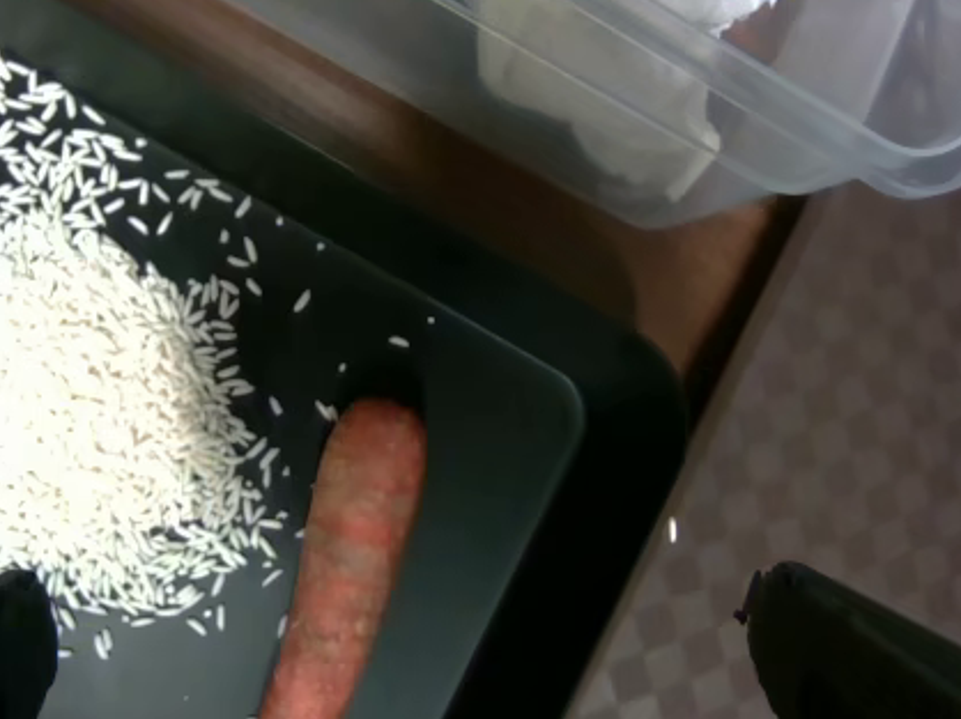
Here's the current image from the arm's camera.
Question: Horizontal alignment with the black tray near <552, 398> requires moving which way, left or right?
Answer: I'm going with right.

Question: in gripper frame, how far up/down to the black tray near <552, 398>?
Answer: It's 41 mm down in the gripper's frame.

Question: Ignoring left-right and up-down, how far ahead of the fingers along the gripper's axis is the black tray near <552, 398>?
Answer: Roughly 123 mm.

